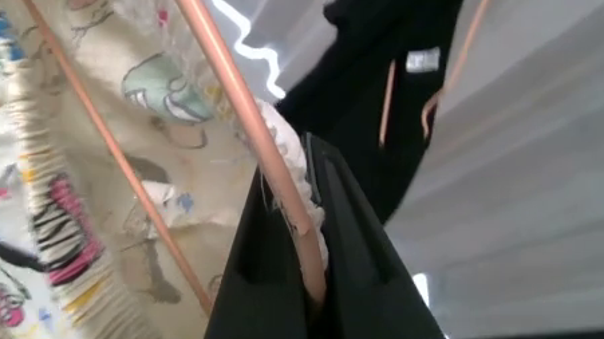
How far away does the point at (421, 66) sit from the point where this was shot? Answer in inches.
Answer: 17.8in
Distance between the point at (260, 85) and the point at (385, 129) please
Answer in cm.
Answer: 117.2cm
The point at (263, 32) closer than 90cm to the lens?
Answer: no
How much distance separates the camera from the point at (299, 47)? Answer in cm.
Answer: 145.5cm
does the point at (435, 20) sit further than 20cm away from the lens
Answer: yes
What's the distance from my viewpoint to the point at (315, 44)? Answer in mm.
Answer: 1405mm
